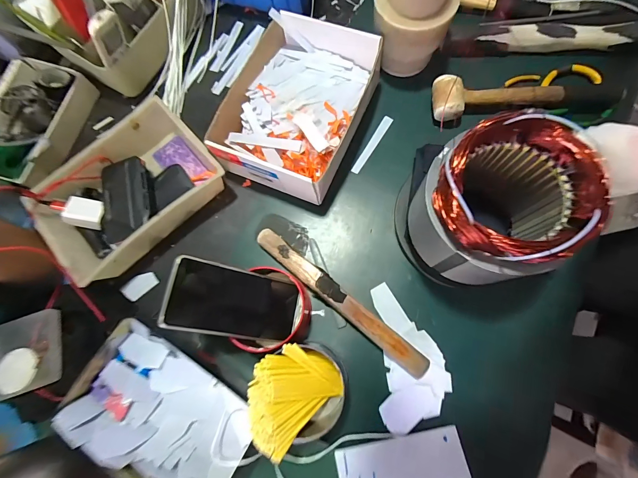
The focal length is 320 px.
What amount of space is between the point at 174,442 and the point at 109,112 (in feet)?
1.755

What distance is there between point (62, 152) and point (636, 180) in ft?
2.621

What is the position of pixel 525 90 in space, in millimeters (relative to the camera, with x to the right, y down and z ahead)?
(303, -218, 465)

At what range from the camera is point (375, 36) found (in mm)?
444

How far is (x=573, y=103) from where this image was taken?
47.2 cm

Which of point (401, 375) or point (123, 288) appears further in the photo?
point (123, 288)

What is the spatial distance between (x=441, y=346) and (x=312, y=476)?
22.7 cm

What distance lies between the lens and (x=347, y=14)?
0.563 meters

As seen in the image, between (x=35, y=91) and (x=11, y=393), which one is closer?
(x=11, y=393)

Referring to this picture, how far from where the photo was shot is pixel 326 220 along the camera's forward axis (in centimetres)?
47.3

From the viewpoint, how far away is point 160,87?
578mm

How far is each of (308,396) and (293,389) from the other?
0.023m

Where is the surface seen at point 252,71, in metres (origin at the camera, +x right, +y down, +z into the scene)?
(-0.105, -0.263, 0.498)

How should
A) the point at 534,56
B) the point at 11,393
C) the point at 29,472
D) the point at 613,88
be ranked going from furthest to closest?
1. the point at 534,56
2. the point at 613,88
3. the point at 11,393
4. the point at 29,472

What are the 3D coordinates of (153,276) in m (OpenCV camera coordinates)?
(-0.249, 0.057, 0.477)

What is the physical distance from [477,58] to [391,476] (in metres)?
0.626

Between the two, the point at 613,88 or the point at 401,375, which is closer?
the point at 401,375

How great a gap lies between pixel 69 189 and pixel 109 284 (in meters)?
0.156

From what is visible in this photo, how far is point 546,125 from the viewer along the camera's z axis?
291 millimetres

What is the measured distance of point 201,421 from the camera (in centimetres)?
39.1

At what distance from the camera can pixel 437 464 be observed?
0.382 metres

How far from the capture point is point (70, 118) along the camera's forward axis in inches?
20.19

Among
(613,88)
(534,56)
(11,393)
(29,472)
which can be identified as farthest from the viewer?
(534,56)
